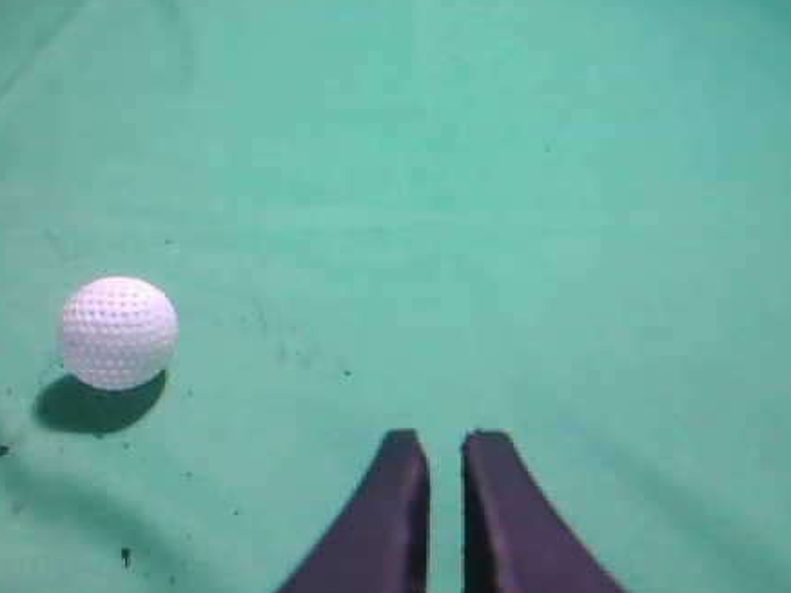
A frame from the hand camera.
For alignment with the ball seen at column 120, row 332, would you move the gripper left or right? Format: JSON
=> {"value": "left"}
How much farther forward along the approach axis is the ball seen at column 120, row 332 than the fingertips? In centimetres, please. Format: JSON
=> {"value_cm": 16.1}
